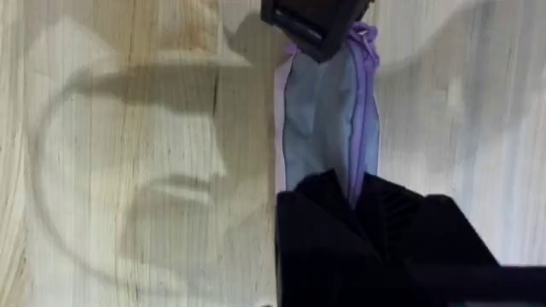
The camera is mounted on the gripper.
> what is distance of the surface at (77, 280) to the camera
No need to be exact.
About 0.25 m
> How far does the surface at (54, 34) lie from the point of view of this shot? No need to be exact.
About 0.23 m
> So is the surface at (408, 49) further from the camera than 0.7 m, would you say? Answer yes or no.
No
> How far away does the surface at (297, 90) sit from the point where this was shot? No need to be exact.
About 0.22 m
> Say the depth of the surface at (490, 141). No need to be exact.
About 0.30 m
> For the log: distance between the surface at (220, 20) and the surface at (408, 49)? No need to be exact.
About 0.17 m
